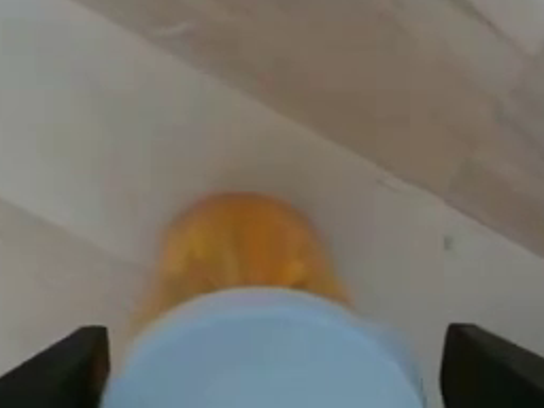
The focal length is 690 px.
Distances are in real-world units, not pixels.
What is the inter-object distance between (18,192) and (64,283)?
2.3cm

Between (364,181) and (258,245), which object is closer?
(258,245)

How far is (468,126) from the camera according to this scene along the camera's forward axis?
0.471 ft

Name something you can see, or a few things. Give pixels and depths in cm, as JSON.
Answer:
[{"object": "orange medicine bottle", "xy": [239, 245], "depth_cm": 12.3}]

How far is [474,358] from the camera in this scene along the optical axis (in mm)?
94

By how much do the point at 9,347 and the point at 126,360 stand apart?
8.0 cm

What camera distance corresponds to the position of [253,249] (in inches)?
4.83

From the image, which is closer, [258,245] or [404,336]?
[258,245]

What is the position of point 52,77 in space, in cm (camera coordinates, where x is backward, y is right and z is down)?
(-13.4, -4.4, -2.5)

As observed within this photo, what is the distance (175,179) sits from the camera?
0.14 m

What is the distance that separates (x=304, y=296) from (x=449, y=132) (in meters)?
0.07

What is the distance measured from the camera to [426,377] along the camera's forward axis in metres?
0.16

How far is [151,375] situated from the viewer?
8.4 cm

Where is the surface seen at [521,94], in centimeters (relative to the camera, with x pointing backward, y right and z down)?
(-14.3, 5.0, -2.2)

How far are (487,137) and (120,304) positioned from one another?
86 millimetres

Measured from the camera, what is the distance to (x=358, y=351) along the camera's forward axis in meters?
0.09

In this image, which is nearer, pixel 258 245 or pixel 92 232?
pixel 258 245

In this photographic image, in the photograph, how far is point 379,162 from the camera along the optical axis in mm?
144
